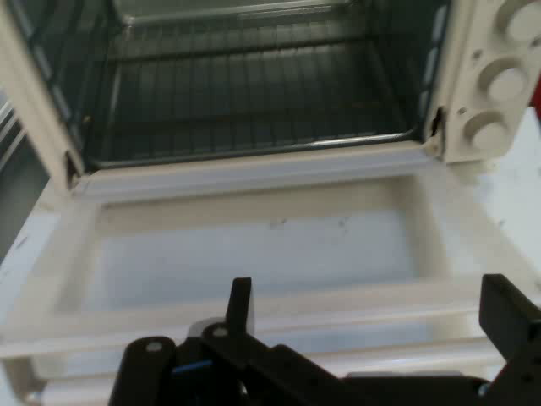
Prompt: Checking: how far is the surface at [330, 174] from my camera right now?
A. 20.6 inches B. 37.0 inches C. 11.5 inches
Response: A.

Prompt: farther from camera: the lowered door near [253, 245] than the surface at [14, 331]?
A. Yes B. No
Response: A.

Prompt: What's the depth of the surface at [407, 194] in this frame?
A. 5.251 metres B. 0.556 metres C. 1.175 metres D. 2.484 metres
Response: B.

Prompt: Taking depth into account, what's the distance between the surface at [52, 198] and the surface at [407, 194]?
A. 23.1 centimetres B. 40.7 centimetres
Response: B.

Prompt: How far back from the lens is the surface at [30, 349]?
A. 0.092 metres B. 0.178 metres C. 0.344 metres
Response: C.

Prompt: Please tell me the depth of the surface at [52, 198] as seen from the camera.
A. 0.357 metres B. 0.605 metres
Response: B.

